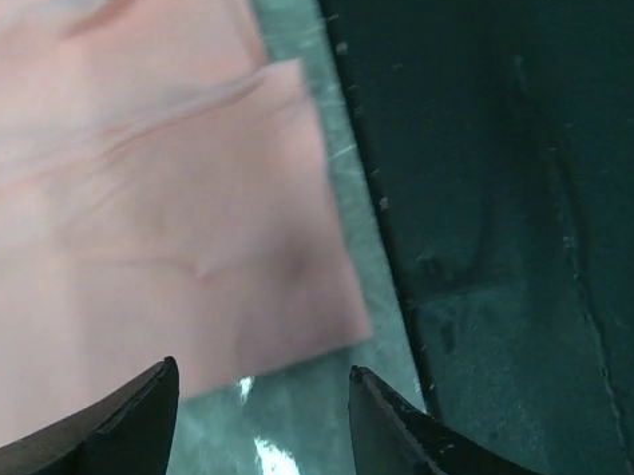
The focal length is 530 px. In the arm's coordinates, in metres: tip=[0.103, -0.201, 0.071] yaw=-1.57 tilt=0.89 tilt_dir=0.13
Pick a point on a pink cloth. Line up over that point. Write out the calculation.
Pink cloth: pixel (95, 197)
Spot straight below the gripper: (293, 359)
Gap right in the image ≈ -0.085 m
Gap up in the image ≈ 0.067 m
Image right, in the arm's axes = (cos(yaw), sin(yaw)) = (cos(-1.57), sin(-1.57)) = (0.001, -1.000)
Image up, in the arm's axes = (-sin(yaw), cos(yaw)) = (1.000, 0.001)
Move = gap right × image right + gap up × image up = -0.085 × (0.001, -1.000) + 0.067 × (1.000, 0.001) = (0.067, 0.085) m
New position = tip + move = (0.103, -0.201) + (0.067, 0.085) = (0.170, -0.116) m
Distance to move = √(0.067² + 0.085²) = 0.108 m
Lined up before moving (within 0.02 m)? 0.108 ≥ 0.02, so no
